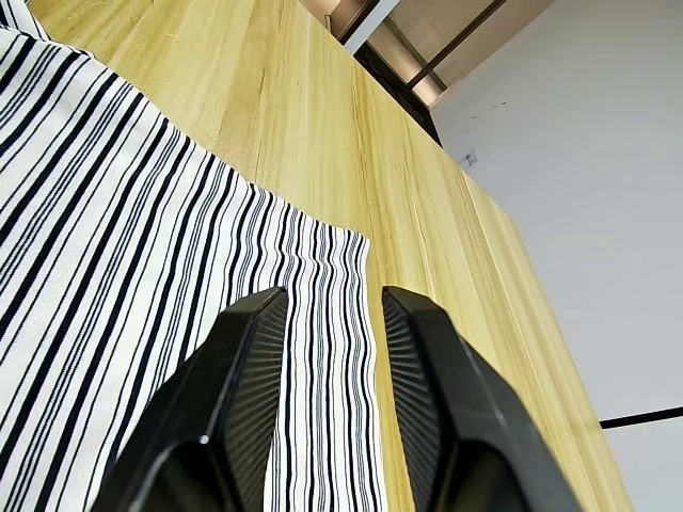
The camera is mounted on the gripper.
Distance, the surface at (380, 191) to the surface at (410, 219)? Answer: 6.2 centimetres
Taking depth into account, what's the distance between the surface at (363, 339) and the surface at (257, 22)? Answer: 38.7 centimetres
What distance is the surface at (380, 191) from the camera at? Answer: 42.1 centimetres
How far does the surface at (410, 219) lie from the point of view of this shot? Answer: 44.9 centimetres
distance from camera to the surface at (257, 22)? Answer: 38.2 centimetres
